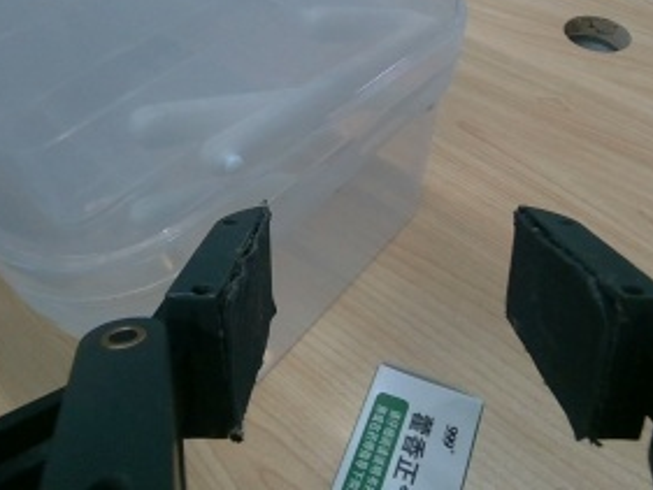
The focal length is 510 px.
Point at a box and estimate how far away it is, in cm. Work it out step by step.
Pixel: (410, 430)
Edge pixels: (357, 425), (468, 466)
Span in the image = √((468 − 357)² + (466 − 425)²) = 118 px
True span ≈ 2.7 cm
Depth = focal length × true span / span in the image = 510 × 2.7 / 118 = 11.7 cm
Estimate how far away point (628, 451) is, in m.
0.202
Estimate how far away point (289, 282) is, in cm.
20.9
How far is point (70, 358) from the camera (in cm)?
22.7
